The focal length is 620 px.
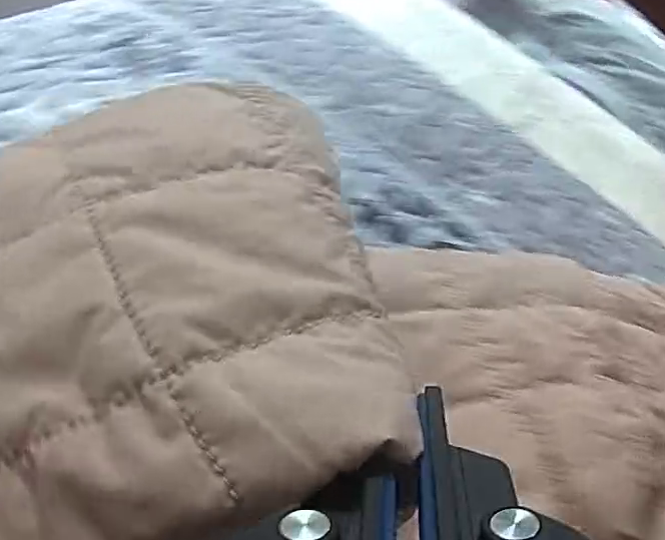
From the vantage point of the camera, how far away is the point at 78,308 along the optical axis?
11.3 centimetres

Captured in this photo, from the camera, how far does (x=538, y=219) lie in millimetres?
392

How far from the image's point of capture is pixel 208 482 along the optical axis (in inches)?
3.83

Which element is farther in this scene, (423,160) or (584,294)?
(423,160)

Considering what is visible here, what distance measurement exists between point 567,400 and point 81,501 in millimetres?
226

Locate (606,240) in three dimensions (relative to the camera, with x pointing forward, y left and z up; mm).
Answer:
(411, -196, 20)

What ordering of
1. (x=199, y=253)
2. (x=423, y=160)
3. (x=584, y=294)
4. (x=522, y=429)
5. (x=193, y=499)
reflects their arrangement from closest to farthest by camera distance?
1. (x=193, y=499)
2. (x=199, y=253)
3. (x=522, y=429)
4. (x=584, y=294)
5. (x=423, y=160)

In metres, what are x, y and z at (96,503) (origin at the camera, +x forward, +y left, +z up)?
(0.098, 0.043, -0.041)

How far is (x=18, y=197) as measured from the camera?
128mm

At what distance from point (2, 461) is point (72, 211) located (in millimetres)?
54

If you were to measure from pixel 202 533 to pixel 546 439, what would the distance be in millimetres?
189

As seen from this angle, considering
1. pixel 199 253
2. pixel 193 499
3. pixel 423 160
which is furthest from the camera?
pixel 423 160

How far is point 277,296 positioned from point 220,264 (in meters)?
0.013

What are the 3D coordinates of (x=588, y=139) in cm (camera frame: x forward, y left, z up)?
(54.4, -24.3, 12.5)

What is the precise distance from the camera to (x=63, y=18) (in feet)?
1.141

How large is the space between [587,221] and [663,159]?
0.882 feet

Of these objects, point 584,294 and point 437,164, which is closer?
point 584,294

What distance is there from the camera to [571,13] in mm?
853

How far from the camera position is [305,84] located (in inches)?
15.55

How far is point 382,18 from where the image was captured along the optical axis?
0.529 m

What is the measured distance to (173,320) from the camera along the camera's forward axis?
11.0 centimetres

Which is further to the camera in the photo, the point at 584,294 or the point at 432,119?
the point at 432,119

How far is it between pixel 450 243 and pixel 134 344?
0.256 m
